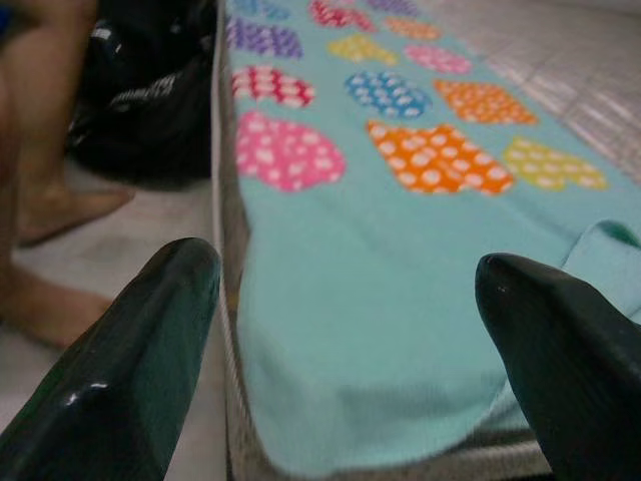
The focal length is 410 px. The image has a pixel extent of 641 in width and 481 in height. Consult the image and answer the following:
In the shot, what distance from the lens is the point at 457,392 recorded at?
0.26 metres

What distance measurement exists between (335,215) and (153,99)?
2.244ft

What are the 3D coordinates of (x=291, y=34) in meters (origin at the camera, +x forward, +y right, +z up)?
(0.703, -0.058, 0.359)

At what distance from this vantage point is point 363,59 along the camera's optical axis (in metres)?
0.67

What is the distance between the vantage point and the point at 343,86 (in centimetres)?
57.4

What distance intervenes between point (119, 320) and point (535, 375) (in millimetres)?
74

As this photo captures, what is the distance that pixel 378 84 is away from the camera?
0.60 meters

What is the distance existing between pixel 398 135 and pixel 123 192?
2.285 ft

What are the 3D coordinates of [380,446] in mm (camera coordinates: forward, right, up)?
(250, 34, -127)

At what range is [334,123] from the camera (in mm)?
488

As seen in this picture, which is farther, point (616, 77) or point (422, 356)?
point (616, 77)

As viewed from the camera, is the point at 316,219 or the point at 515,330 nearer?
the point at 515,330

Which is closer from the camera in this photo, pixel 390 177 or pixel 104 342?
pixel 104 342

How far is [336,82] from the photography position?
22.92 inches

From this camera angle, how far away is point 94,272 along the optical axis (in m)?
0.81

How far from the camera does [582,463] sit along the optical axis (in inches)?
2.51

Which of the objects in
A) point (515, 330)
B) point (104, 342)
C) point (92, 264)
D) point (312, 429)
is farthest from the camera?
point (92, 264)

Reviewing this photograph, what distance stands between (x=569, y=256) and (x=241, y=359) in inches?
11.75

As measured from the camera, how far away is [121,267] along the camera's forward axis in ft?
2.70

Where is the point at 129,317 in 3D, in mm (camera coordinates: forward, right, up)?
(65, -32, -12)

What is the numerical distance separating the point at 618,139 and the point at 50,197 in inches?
39.59

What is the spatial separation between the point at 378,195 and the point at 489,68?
0.52 m

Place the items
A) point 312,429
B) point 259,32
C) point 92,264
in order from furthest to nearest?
point 92,264 > point 259,32 > point 312,429
